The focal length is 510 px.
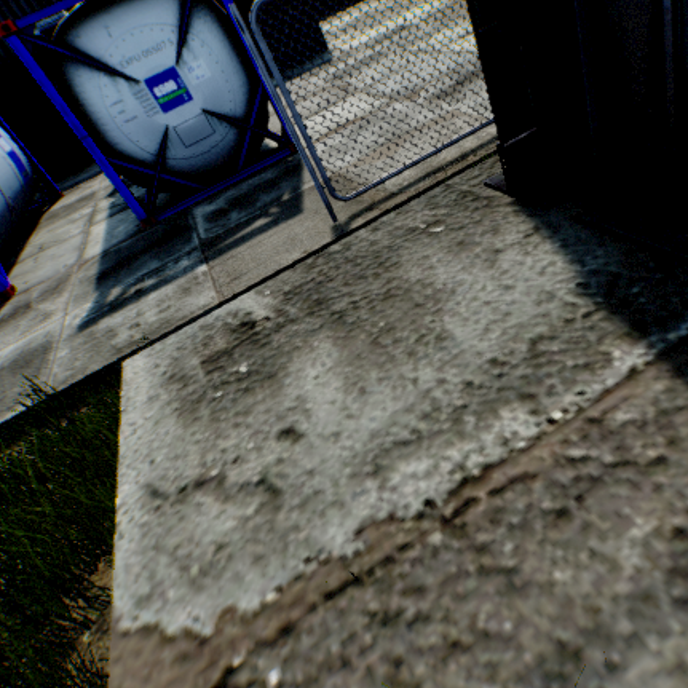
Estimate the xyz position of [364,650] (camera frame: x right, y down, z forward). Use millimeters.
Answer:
(79, 1010, 1711)

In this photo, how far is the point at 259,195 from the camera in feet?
25.5

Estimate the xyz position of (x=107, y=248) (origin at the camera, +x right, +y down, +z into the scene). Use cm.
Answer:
(-373, -155, 876)

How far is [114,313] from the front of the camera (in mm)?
6421

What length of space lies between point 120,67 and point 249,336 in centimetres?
624

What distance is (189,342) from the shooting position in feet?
12.9

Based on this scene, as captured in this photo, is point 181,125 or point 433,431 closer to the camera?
point 433,431

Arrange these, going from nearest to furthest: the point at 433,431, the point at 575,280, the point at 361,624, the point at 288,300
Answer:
the point at 361,624
the point at 433,431
the point at 575,280
the point at 288,300

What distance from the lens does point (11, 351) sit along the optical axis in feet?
22.3

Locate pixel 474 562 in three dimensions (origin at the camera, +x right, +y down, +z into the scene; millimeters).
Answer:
(464, 762, 1752)

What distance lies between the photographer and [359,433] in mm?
2464

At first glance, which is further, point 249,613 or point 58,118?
point 58,118

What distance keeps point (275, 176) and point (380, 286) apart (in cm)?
547

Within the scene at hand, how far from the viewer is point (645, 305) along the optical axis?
2.26m

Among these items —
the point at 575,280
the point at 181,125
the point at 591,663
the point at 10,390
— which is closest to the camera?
the point at 591,663

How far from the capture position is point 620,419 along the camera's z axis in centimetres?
190

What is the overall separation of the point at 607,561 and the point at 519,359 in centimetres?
102

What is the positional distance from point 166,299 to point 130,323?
1.51 ft

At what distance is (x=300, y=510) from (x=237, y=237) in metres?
5.09

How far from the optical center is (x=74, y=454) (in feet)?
14.3

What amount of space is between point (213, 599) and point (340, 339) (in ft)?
5.01

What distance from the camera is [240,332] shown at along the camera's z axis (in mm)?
3713

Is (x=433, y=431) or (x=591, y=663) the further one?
(x=433, y=431)
